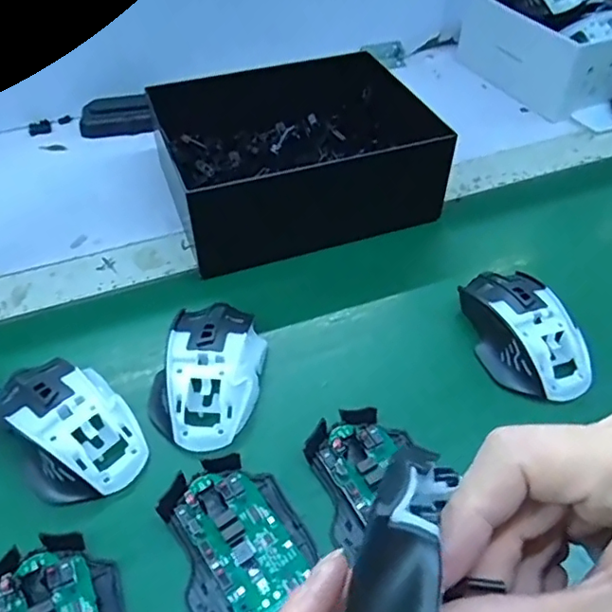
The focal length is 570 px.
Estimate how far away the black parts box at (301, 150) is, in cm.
53.2
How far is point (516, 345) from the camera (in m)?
0.401
